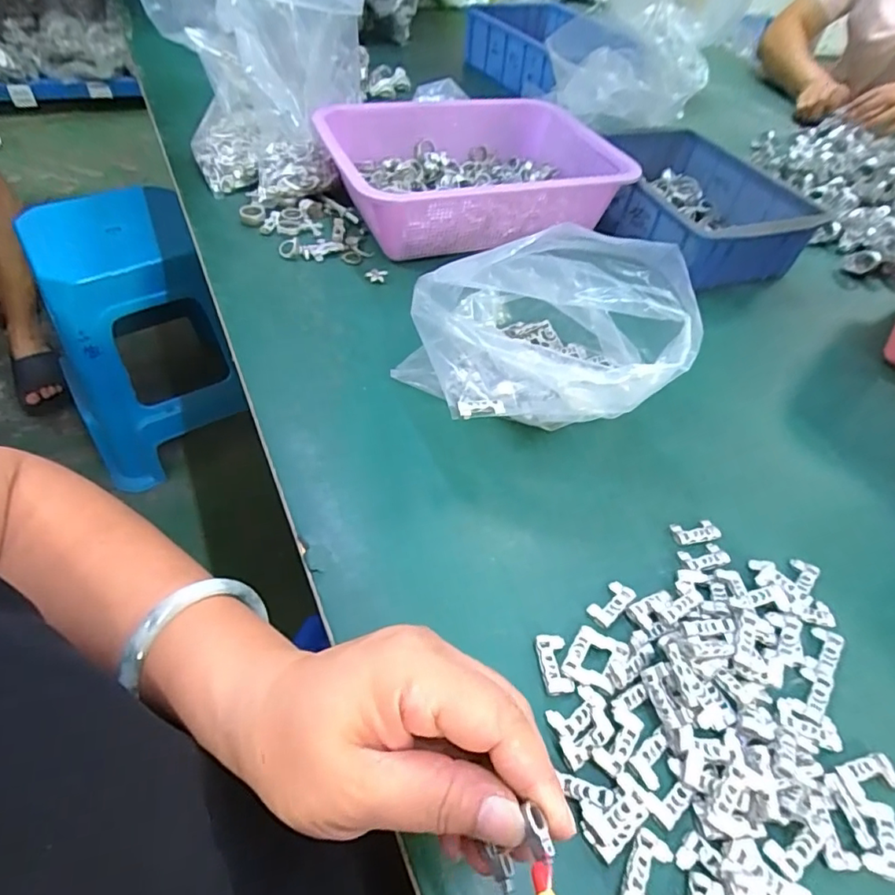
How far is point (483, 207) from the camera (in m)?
0.553
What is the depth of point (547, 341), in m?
0.320
